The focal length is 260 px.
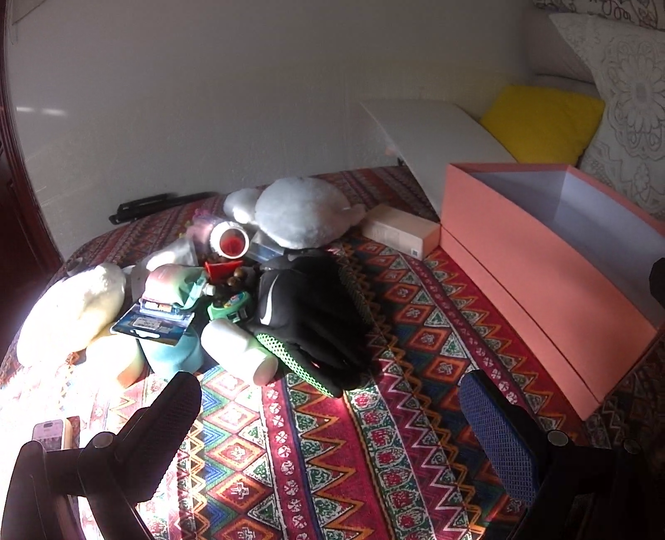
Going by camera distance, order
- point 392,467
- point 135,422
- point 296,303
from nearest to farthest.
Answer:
point 135,422, point 392,467, point 296,303

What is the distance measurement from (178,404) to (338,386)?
169mm

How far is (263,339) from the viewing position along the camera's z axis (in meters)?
0.238

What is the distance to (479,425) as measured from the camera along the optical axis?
3.14 inches

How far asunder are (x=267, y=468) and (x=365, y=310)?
0.200 metres

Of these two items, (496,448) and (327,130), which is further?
(327,130)

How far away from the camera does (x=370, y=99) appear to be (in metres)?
0.555

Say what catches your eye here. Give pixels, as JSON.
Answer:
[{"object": "red-lidded jar", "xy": [230, 241]}, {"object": "white plush toy", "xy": [304, 212]}, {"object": "cream plush", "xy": [71, 311]}, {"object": "carded blue pack", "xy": [151, 318]}, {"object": "phone", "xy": [48, 434]}, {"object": "small beige carton", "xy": [400, 229]}]

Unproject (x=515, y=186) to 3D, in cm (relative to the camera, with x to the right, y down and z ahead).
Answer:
(30.9, -15.6, 34.7)

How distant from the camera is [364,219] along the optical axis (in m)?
0.406

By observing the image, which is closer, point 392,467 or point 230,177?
point 392,467

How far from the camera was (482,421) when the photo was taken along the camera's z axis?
0.257 feet

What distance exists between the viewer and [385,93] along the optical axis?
0.546 metres

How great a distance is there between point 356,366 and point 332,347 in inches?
1.26

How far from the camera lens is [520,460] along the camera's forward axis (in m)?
0.053

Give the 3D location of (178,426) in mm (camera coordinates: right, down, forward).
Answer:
(-53, 51, 70)

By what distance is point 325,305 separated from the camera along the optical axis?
0.836 feet

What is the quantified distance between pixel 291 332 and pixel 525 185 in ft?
1.450
